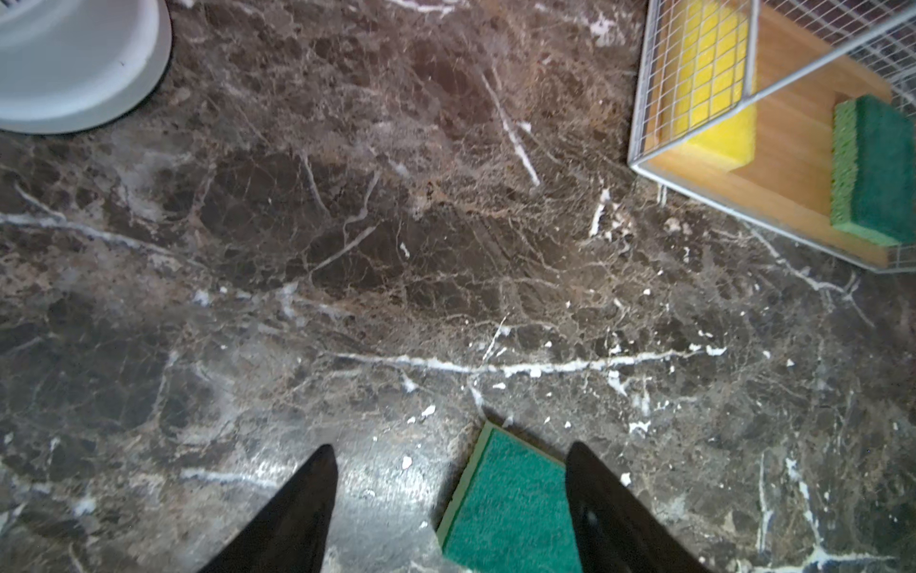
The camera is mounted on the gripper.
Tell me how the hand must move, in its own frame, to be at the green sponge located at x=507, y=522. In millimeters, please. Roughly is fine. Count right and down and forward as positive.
(+34, +116, +45)

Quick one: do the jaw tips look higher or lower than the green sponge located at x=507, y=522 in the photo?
higher

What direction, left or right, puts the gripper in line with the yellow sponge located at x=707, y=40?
right

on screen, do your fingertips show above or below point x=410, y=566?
above

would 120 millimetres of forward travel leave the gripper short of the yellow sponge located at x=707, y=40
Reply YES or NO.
YES

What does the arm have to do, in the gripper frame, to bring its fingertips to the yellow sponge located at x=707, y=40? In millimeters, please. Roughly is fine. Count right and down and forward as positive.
(+195, -128, +229)

